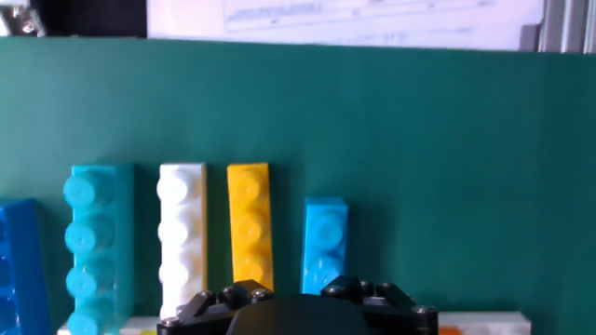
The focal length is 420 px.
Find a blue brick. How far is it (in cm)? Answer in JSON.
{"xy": [326, 210], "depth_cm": 31.7}
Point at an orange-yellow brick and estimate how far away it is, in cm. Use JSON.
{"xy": [247, 175], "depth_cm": 31.7}
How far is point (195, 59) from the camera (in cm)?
33.6
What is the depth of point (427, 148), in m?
0.36
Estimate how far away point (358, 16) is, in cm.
34.0
